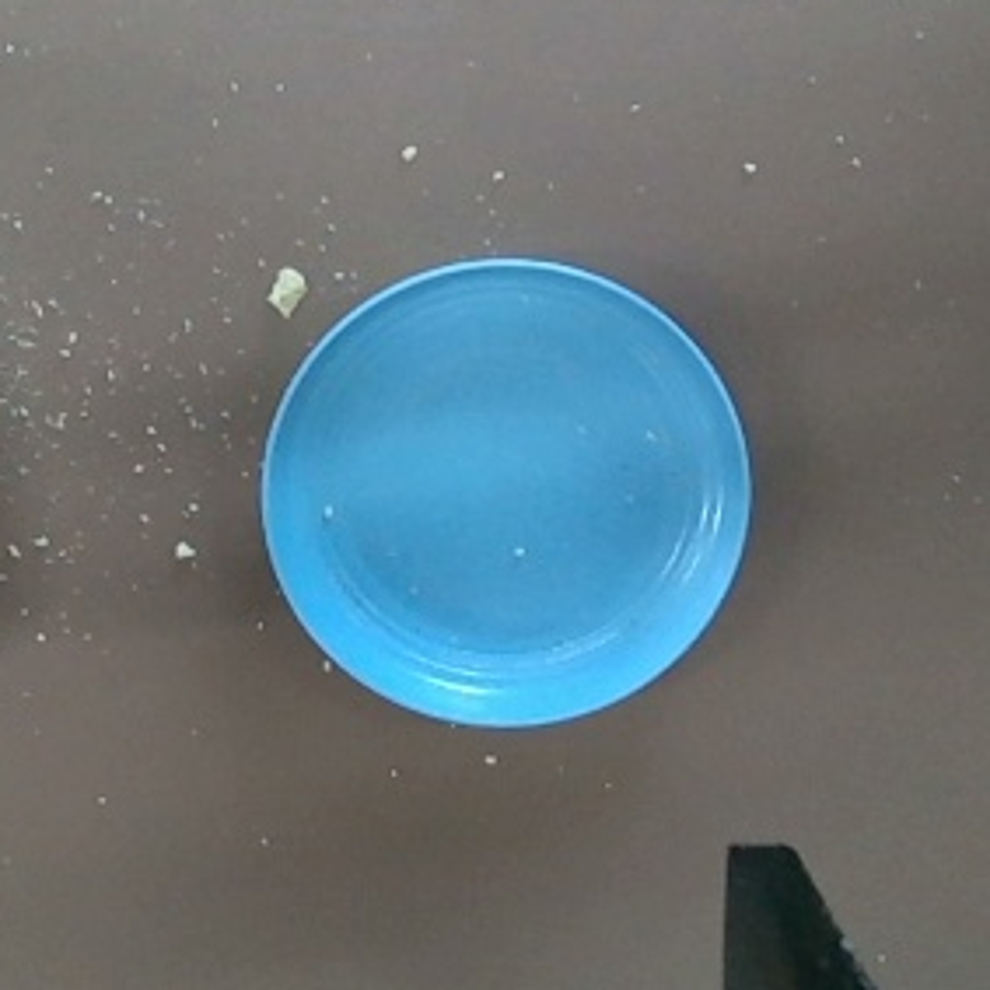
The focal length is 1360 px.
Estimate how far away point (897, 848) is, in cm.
60.1
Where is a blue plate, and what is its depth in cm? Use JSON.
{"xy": [501, 453], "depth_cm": 56.2}
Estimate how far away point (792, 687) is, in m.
0.588
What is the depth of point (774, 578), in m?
0.578
